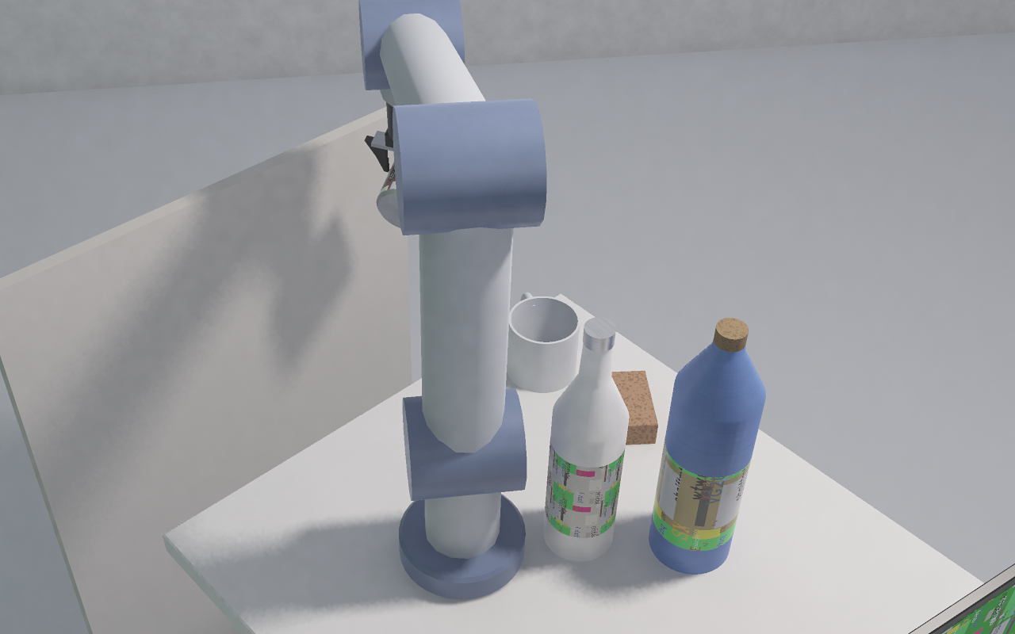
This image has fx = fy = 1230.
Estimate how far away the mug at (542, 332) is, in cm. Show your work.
Physical span: about 12.0 cm
Edges: (538, 392), (546, 296)
Apparent span = sqrt((546 - 538)^2 + (392 - 296)^2) = 96 px
Distance = focal length * physical span / apparent span = 1230 * 12.0 / 96 = 153.8 cm
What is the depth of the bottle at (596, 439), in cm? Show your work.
Physical span: about 7.4 cm
Edges: (550, 436), (625, 442)
Apparent span = sqrt((625 - 550)^2 + (442 - 436)^2) = 75 px
Distance = focal length * physical span / apparent span = 1230 * 7.4 / 75 = 121.4 cm
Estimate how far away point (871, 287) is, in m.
2.962
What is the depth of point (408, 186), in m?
0.926
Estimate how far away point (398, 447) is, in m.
1.426
